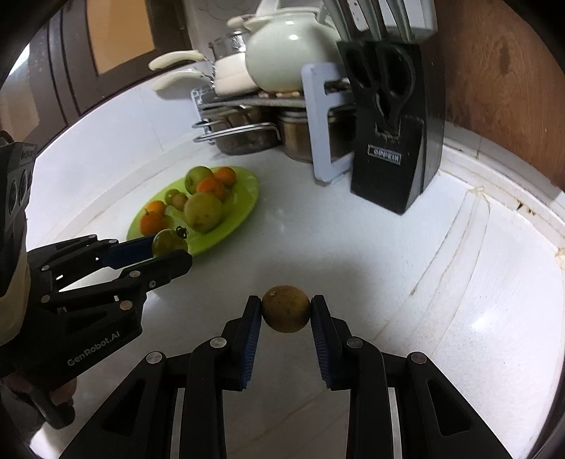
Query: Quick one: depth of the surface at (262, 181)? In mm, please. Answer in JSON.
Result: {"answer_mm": 335}
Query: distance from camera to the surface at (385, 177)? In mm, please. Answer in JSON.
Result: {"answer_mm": 223}
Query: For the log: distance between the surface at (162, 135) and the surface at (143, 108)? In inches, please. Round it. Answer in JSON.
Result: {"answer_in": 4}
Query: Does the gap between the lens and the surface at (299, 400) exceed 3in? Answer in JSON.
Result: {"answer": true}
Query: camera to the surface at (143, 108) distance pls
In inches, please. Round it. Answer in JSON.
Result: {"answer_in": 14}
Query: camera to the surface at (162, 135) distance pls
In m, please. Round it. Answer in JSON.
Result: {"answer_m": 0.44}
